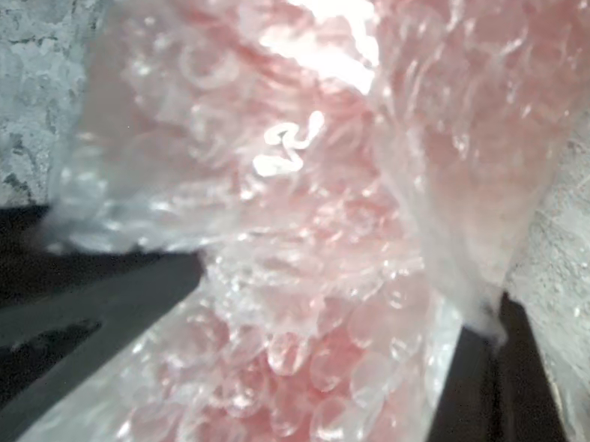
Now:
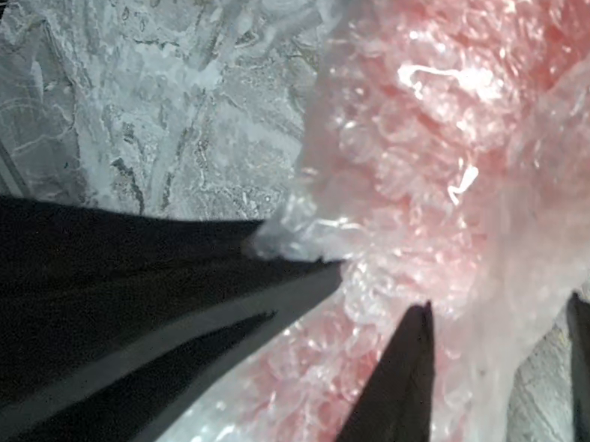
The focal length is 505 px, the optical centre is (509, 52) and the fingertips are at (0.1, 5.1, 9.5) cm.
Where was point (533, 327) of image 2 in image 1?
[460, 294]
